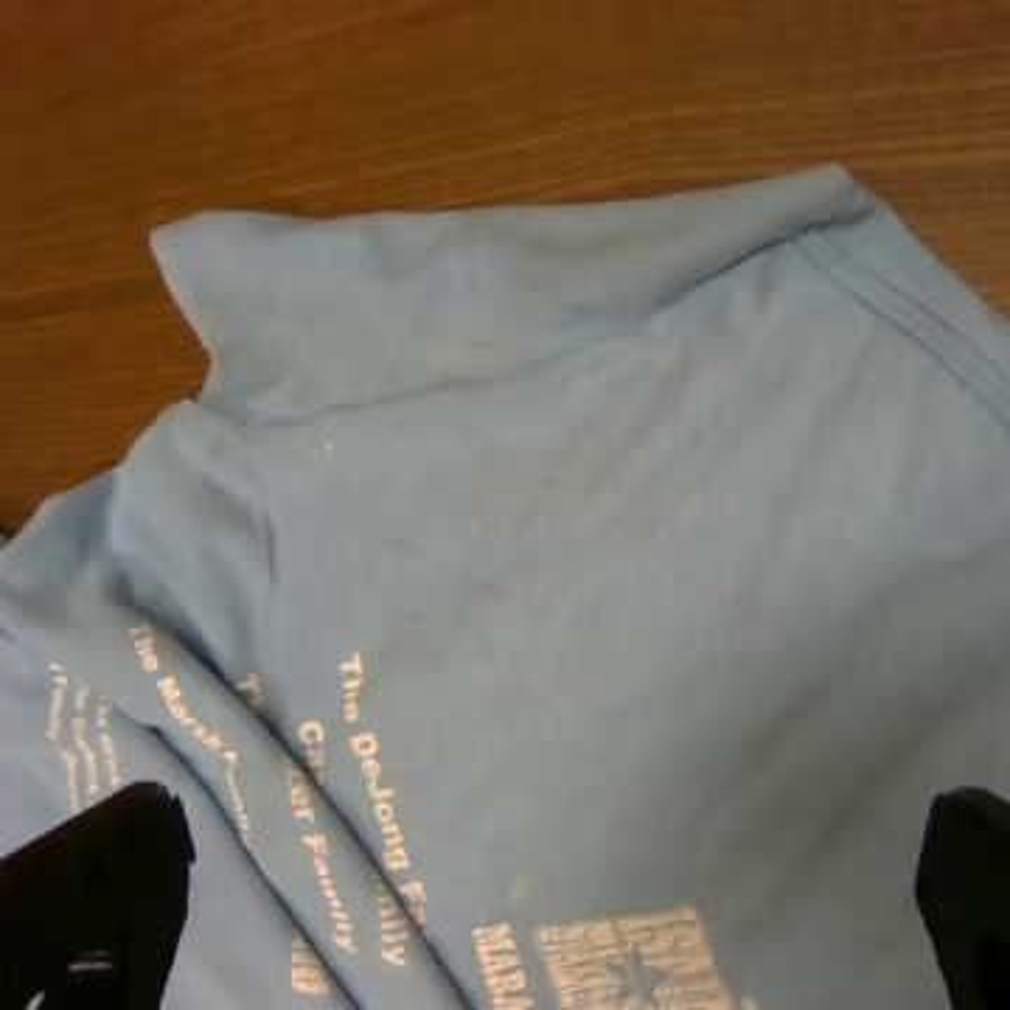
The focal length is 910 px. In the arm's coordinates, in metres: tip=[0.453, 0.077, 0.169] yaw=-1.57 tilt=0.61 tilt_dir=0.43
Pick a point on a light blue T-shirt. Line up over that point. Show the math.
Light blue T-shirt: at (638, 548)
Where the gripper would land: (725, 692)
Gap right in the image ≈ -0.026 m
Gap up in the image ≈ 0.042 m
Image right, in the arm's axes = (cos(yaw), sin(yaw)) = (cos(-1.57), sin(-1.57)) = (0.001, -1.000)
Image up, in the arm's axes = (-sin(yaw), cos(yaw)) = (1.000, 0.001)
Move = gap right × image right + gap up × image up = -0.026 × (0.001, -1.000) + 0.042 × (1.000, 0.001) = (0.042, 0.026) m
New position = tip + move = (0.453, 0.077) + (0.042, 0.026) = (0.495, 0.103) m
Length of the move = √(0.042² + 0.026²) = 0.049 m
Already lined up (within 0.02 m)? 0.049 ≥ 0.02, so no
